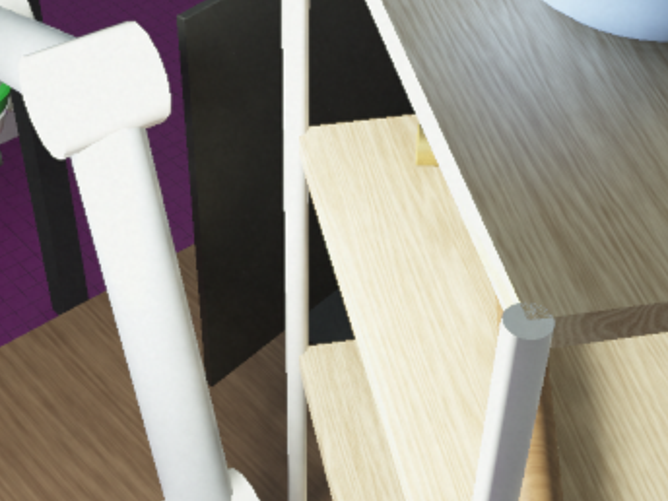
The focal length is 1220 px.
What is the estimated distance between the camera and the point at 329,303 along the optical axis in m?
1.306

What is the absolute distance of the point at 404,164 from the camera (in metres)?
0.790

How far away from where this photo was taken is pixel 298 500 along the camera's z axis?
1.079m

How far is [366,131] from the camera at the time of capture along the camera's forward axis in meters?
0.816

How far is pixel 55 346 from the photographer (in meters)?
1.265

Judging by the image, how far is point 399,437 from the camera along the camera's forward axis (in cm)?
62.3

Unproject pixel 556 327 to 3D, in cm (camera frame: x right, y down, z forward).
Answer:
(7.0, 2.4, 39.2)

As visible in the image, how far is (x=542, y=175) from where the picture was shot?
44.2 centimetres

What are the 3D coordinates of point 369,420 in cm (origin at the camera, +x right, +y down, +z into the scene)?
(2.6, 12.6, 90.7)

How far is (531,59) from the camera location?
0.497 meters

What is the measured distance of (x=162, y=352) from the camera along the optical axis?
83.9cm
